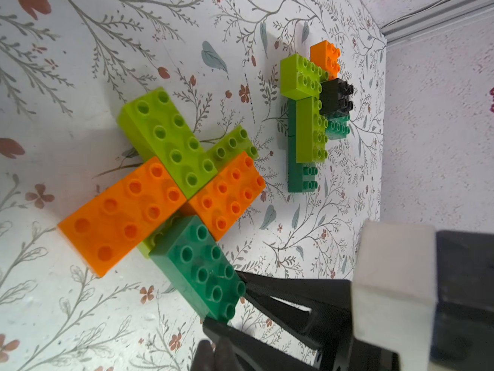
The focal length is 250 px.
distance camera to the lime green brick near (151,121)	15cm
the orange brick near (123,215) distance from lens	13cm
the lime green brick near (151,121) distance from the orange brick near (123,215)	5cm
